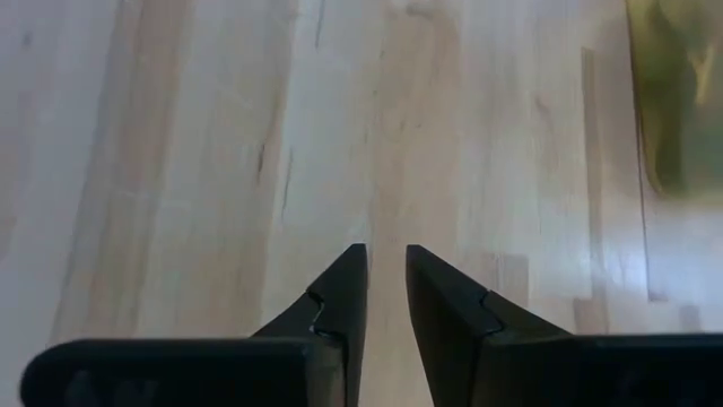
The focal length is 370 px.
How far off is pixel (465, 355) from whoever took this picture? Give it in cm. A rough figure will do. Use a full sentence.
The distance between the lens and pixel (465, 355) is 7 centimetres.
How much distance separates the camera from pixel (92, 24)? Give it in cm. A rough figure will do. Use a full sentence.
The distance from the camera to pixel (92, 24) is 15 centimetres.
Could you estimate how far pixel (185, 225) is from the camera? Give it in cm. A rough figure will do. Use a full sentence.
The scene depth at pixel (185, 225) is 14 centimetres.
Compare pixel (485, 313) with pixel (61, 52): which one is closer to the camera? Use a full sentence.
Of pixel (61, 52) and pixel (485, 313), the one nearer the lens is pixel (485, 313).
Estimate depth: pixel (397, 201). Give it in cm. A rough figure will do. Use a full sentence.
In this image, the depth of pixel (397, 201) is roughly 18 centimetres.
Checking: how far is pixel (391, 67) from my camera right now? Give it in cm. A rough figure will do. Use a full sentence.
The z-distance from the camera to pixel (391, 67) is 19 centimetres.
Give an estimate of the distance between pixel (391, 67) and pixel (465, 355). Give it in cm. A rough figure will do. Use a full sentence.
The segment joining pixel (391, 67) and pixel (465, 355) has a length of 15 centimetres.
